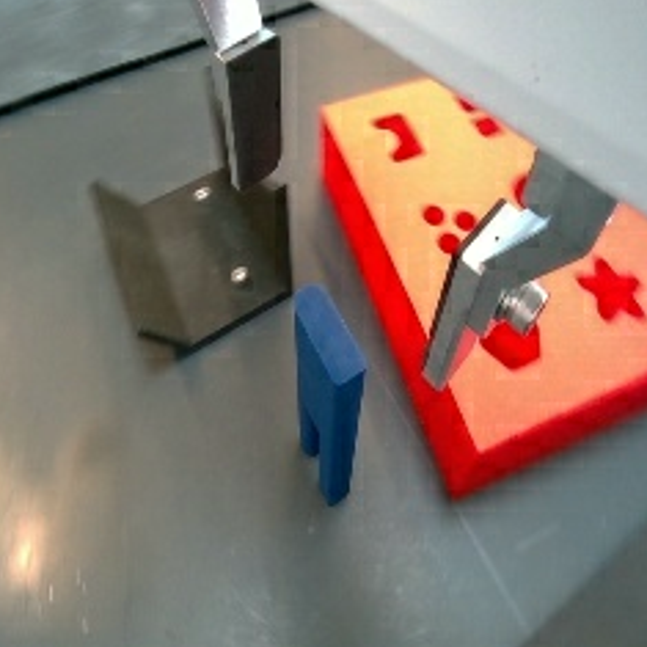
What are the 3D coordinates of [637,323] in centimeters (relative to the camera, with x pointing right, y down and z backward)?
(17.5, 0.0, -24.3)

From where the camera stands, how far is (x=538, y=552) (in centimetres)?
23.4

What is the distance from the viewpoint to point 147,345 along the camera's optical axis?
291 millimetres

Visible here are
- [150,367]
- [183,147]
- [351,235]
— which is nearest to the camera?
[150,367]

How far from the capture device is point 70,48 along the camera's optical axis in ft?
1.399

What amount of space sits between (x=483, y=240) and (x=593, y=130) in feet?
0.128

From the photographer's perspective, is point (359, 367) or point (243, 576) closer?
point (359, 367)

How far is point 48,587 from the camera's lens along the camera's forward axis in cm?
22.0

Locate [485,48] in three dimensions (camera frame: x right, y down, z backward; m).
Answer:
(0.026, -0.033, -0.069)

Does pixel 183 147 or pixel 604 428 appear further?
pixel 183 147

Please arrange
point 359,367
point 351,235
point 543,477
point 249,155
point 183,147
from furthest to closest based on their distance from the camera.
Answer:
point 183,147 → point 351,235 → point 543,477 → point 359,367 → point 249,155

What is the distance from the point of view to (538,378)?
0.740 ft

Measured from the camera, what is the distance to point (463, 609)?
220 millimetres

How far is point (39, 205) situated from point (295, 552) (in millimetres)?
306

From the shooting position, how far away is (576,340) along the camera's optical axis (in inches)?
9.35

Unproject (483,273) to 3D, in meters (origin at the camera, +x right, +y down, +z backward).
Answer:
(0.037, -0.009, -0.101)

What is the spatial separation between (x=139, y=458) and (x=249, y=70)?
0.199 m

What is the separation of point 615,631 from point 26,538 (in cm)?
30.0

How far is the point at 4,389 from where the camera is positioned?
27.4cm

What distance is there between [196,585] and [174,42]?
41.7cm

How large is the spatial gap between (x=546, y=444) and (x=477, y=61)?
0.694 ft

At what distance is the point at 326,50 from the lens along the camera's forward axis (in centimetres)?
47.1

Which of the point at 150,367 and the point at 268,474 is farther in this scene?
the point at 150,367
